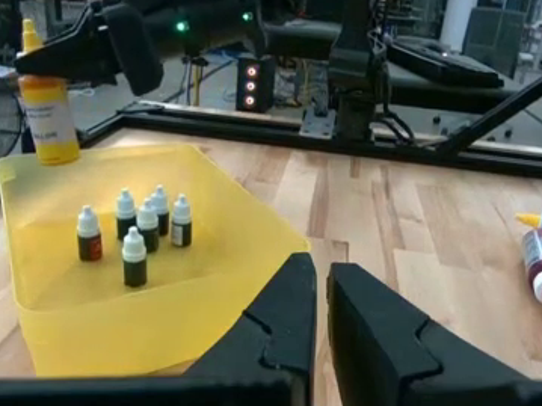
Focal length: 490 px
(1) To center the gripper on the yellow-capped food coloring bottle located at (49, 112), go left or right?
Solution: Confirmed: left.
